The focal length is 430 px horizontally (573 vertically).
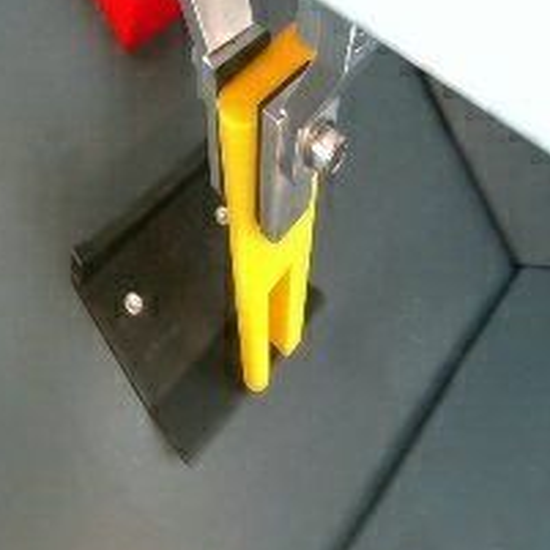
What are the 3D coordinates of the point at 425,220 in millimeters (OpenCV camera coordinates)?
(131, -36, 387)

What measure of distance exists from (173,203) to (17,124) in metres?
0.102

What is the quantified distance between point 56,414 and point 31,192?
0.102m

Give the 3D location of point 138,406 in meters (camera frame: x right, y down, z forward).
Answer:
(-0.086, 0.062, 0.262)

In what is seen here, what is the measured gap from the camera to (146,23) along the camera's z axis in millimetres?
275

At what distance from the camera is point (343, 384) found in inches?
13.00

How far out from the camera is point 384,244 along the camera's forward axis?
1.193 feet

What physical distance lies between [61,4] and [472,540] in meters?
0.388

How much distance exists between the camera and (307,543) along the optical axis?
0.302 metres

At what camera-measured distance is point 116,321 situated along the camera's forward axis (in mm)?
256

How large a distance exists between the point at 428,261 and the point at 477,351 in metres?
0.070

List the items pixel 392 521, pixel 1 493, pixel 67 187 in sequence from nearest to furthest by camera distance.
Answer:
pixel 1 493 < pixel 67 187 < pixel 392 521

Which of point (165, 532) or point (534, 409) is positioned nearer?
point (165, 532)

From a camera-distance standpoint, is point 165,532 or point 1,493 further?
point 165,532

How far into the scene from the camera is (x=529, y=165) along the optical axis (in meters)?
0.398

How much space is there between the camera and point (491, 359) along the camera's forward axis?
0.373 m

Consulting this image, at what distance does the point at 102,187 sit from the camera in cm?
26.9

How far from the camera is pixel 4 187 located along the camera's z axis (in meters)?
0.243

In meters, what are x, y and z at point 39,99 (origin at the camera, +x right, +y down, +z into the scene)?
(-0.149, -0.084, 0.257)

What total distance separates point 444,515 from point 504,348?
0.127 m

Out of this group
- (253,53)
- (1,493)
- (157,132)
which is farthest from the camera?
(157,132)
